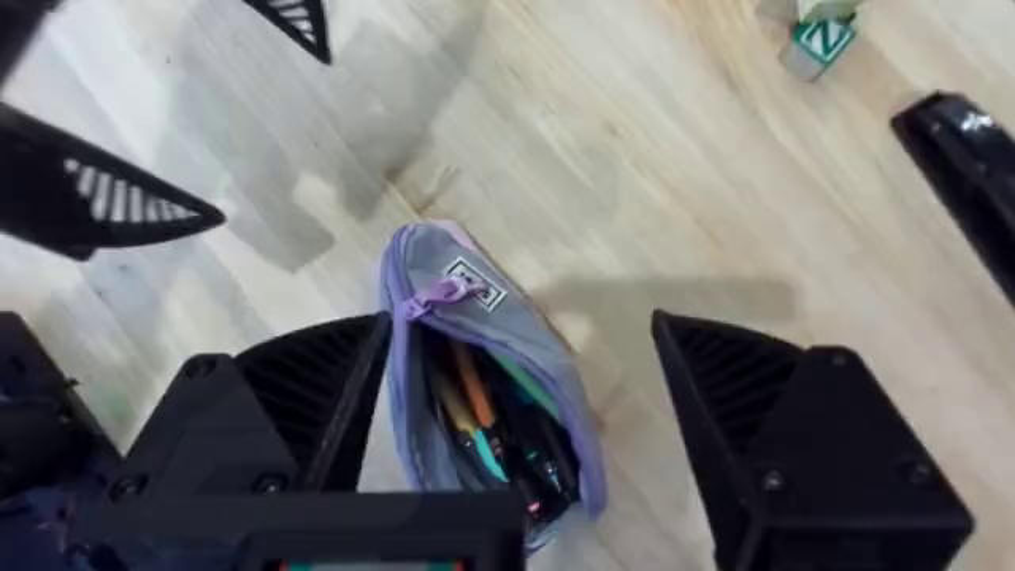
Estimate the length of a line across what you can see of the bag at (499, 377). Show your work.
Actual size: about 10.7 cm
Opposite edges: (392, 415), (568, 353)
Apparent size = sqrt((568 - 392)^2 + (415 - 353)^2) = 187 px
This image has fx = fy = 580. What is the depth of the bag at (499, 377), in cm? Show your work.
Depth = focal length * actual size / apparent size = 580 * 10.7 / 187 = 33.2 cm
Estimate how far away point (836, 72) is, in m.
0.40
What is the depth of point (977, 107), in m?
0.35
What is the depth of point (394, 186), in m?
0.42
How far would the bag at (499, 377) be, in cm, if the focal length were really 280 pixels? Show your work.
Depth = focal length * actual size / apparent size = 280 * 10.7 / 187 = 16.0 cm
